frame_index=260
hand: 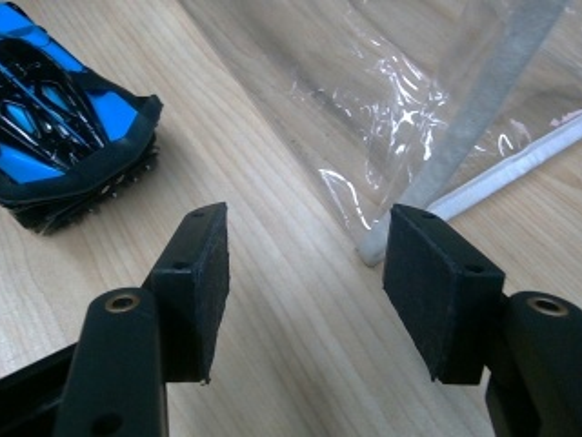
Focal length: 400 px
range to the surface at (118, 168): 5.5in
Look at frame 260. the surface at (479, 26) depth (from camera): 10.5in
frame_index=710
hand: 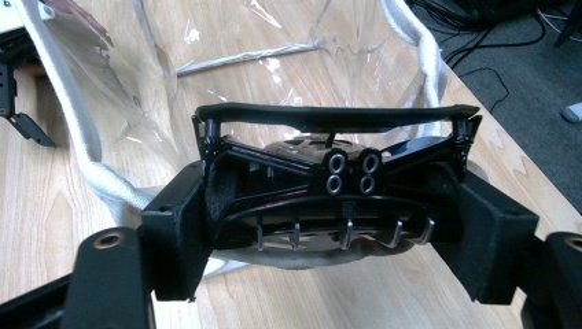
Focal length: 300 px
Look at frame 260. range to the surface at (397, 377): 5.6in
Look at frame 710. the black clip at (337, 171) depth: 2.9in
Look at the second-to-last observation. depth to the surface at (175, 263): 2.8in
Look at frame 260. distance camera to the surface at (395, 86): 8.9in
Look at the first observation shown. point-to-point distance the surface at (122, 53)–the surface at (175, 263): 7.3in
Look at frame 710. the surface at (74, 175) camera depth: 11.5in
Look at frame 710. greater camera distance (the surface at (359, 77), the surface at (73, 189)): The surface at (359, 77)
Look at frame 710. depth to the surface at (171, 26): 16.0in
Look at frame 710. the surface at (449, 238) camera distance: 3.2in
